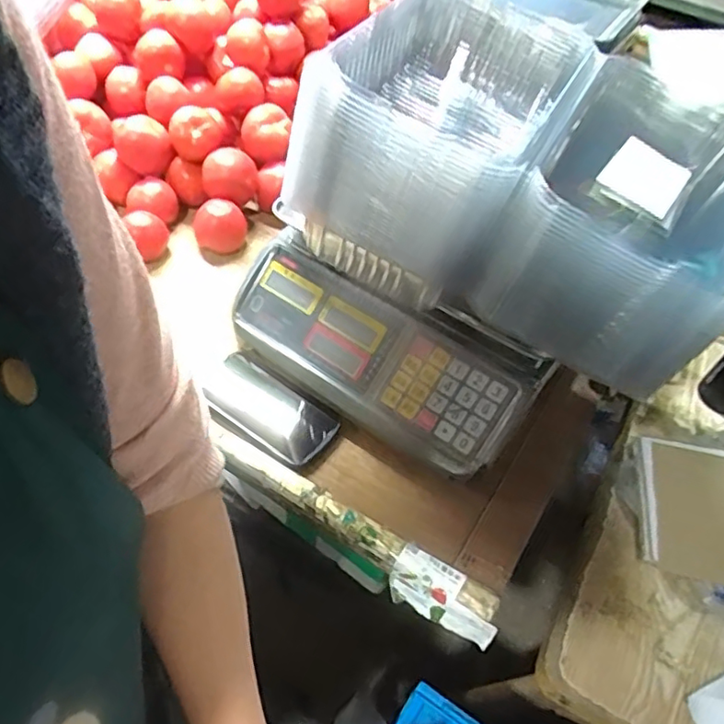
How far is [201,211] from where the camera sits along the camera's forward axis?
80.4cm

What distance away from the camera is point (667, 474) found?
2.149ft

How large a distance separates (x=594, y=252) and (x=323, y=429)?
462 mm

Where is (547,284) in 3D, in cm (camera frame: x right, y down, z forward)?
(14.5, -5.9, 49.1)

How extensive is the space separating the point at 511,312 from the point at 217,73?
60.1 centimetres

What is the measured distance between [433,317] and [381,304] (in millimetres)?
59

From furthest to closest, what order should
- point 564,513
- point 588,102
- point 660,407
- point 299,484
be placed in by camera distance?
point 564,513 → point 660,407 → point 588,102 → point 299,484

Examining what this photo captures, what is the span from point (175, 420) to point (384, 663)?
3.521ft

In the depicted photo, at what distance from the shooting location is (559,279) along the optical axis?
1.581ft

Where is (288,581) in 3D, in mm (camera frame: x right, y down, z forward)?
(-161, 481, 1262)

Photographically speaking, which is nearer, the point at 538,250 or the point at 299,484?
the point at 538,250

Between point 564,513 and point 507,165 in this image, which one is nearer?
point 507,165

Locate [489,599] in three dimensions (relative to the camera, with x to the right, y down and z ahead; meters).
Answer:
(0.111, 0.207, 0.512)

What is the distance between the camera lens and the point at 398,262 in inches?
21.20

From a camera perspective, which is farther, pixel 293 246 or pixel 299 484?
pixel 293 246

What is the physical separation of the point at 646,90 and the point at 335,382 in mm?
397

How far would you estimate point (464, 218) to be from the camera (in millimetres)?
487

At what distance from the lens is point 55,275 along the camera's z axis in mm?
186

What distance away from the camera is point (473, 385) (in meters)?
0.592

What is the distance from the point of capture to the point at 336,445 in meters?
0.632

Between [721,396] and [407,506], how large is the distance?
459 mm

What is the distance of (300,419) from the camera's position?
0.831 metres

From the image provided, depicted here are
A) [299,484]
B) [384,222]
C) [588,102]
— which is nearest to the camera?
[384,222]
